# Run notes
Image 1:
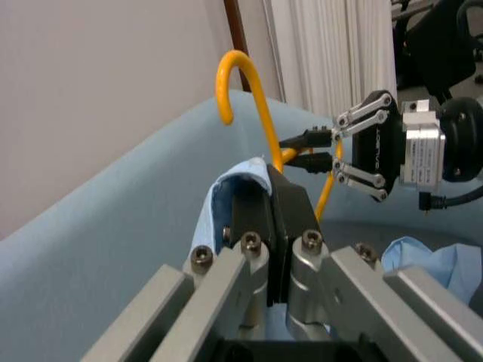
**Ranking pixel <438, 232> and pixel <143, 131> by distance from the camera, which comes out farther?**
pixel <143, 131>

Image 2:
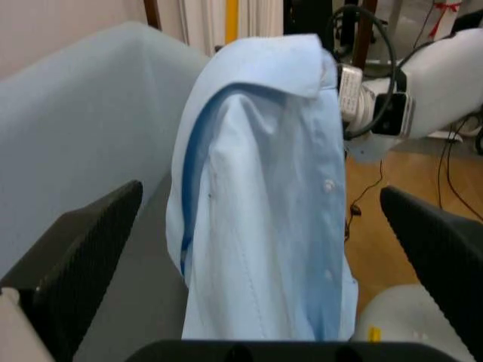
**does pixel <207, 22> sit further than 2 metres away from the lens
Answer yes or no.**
No

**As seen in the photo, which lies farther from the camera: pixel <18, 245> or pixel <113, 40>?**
pixel <113, 40>

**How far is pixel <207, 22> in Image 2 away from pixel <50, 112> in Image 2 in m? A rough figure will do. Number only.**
0.91

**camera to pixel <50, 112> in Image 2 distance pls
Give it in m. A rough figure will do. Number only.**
0.51

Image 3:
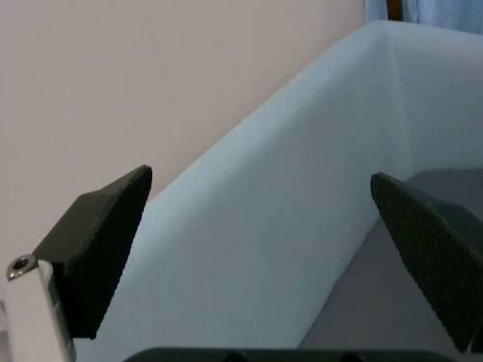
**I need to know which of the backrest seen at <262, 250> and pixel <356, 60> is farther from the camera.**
pixel <356, 60>

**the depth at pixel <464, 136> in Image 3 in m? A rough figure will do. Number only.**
0.70

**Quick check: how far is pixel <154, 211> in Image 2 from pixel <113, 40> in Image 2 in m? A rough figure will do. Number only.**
0.38

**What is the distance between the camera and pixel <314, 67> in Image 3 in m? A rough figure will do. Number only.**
0.66

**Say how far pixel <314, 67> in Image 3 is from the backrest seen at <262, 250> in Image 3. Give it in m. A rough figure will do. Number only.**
0.37

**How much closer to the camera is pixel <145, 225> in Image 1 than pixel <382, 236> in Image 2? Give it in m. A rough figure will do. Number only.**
0.58

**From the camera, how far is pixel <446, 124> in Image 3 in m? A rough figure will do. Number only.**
0.72

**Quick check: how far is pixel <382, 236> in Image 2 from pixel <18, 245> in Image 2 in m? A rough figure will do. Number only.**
1.27

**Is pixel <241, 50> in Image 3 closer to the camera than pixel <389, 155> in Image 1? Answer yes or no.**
No

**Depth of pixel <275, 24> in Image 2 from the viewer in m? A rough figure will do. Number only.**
1.17

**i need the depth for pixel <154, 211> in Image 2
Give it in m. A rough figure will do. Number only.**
0.76

